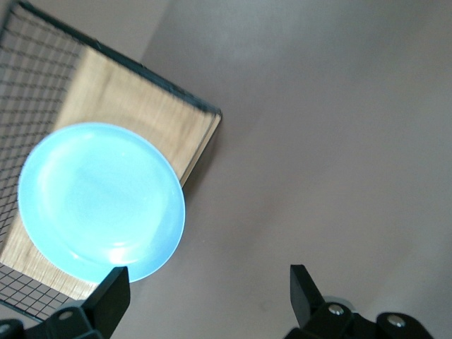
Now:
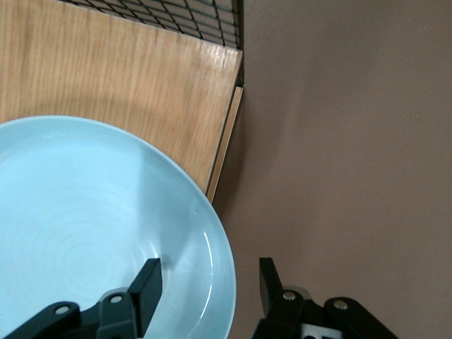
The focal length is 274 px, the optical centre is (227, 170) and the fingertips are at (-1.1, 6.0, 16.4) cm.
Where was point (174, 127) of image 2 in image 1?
[172, 144]
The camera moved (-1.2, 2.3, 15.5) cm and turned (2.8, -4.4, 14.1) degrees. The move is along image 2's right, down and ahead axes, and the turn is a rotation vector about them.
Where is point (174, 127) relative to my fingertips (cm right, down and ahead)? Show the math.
Match in image 1: (172, 144)
Lens distortion: small
Without the rotation = (172, 144) rotated by (-2.8, 4.4, -14.1) degrees = (191, 169)
Disparity in y = 169 - 127 = 42 px
Pixels from centre = 169 - 170 = -1 px
Depth = (focal length * move down - pixels from centre * move ahead) / disparity = (274 * 2.3 - (-1) * 15.5) / 42 = (630.2 - (-15.5)) / 42 = 645.7 / 42 = 15.4 cm
Right of the camera = (x - centre x) * depth / focal length = (174 - 227) * 15.4 / 274 = -3.0 cm
Down from the camera = (y - centre y) * depth / focal length = (127 - 170) * 15.4 / 274 = -2.4 cm
Offset = (right, down, depth) - fingertips = (-3.0, -2.4, 15.4) - (-1.1, 6.0, 16.4) = (-1.9, -8.4, -1.0) cm
Between the fingers? no
